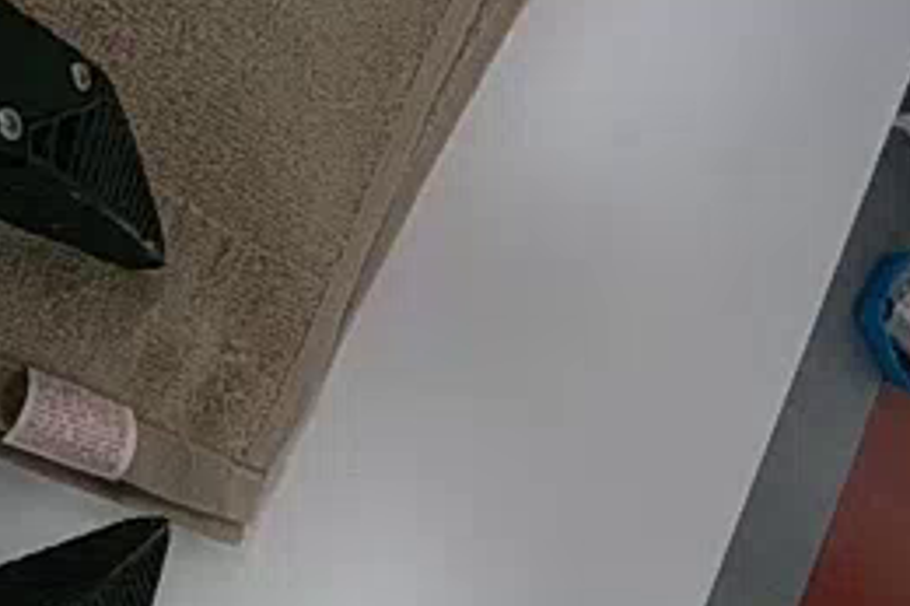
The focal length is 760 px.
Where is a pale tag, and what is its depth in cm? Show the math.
Location: (71, 429)
Edges: (63, 465), (88, 389)
Apparent span = √((88 - 63)² + (465 - 389)²) = 80 px
Physical span ≈ 1.9 cm
Distance from the camera = focal length × physical span / apparent span = 760 × 1.9 / 80 = 18.1 cm
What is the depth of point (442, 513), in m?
0.257
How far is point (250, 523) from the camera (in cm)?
22.3
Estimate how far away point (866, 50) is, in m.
0.340
